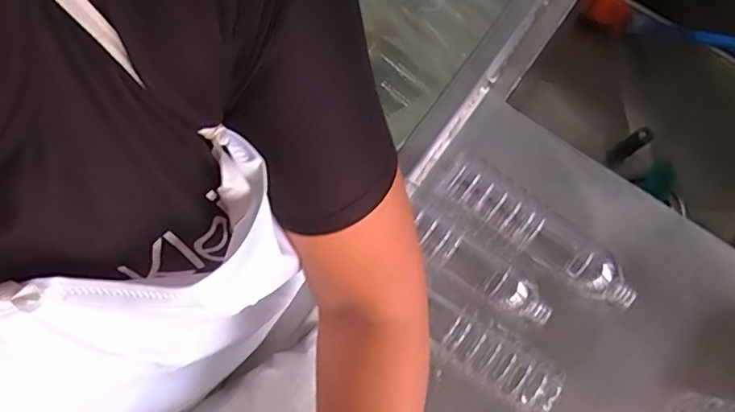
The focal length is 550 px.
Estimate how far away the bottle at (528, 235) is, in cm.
52.9
